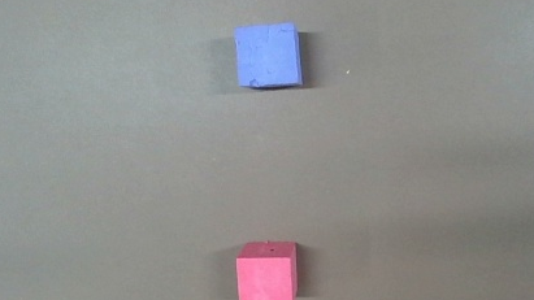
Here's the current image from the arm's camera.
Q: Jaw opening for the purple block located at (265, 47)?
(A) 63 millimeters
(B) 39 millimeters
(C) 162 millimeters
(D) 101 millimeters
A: (A) 63 millimeters
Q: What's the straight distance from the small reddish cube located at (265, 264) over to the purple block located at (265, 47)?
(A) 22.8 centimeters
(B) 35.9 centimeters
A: (A) 22.8 centimeters
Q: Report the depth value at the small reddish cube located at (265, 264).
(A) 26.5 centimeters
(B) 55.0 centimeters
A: (B) 55.0 centimeters
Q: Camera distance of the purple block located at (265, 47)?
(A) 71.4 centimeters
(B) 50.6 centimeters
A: (B) 50.6 centimeters
